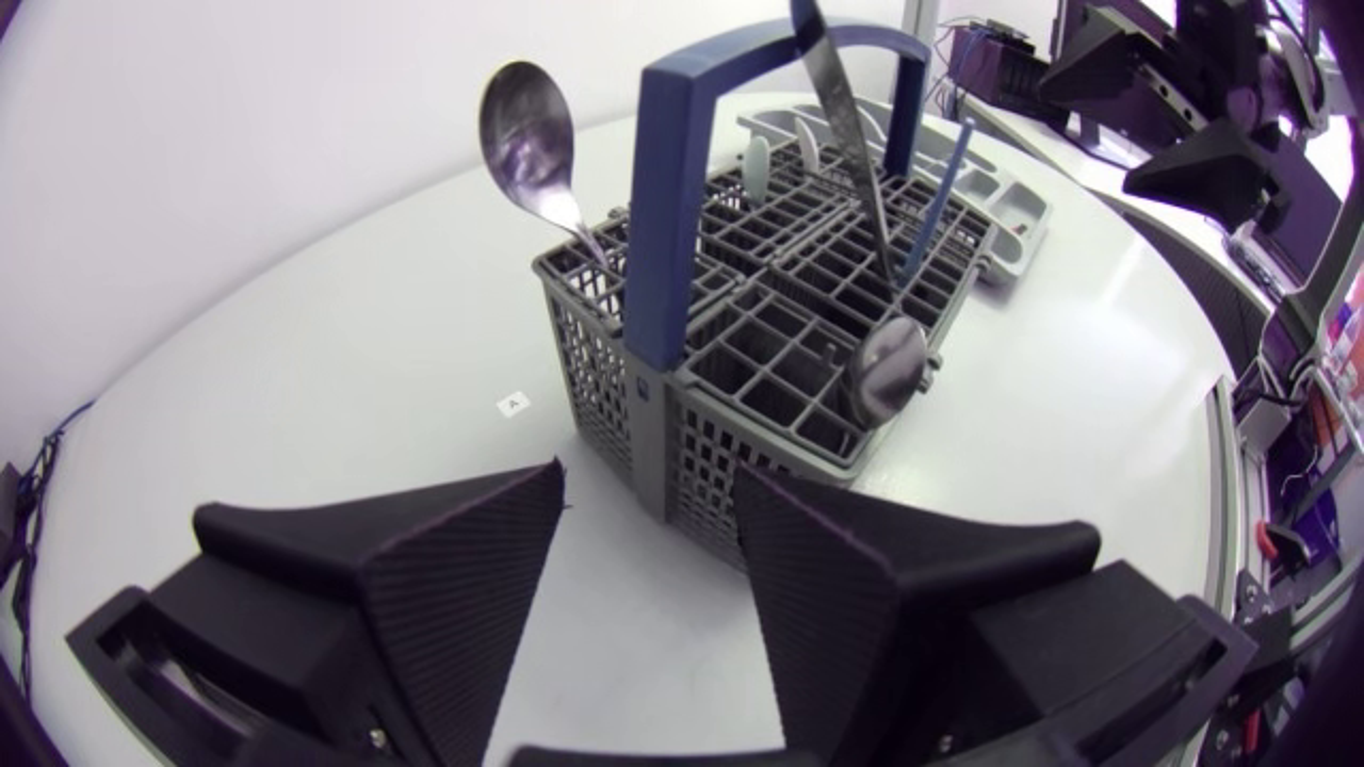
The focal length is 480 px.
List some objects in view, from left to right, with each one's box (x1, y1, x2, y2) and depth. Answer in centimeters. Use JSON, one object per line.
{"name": "metal spoon", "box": [480, 62, 607, 266], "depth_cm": 14.7}
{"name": "gray cutlery basket", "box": [533, 143, 991, 567], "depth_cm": 18.5}
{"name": "metal spoon", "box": [791, 0, 895, 283], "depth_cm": 11.3}
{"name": "metal spoon", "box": [844, 317, 929, 428], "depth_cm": 12.9}

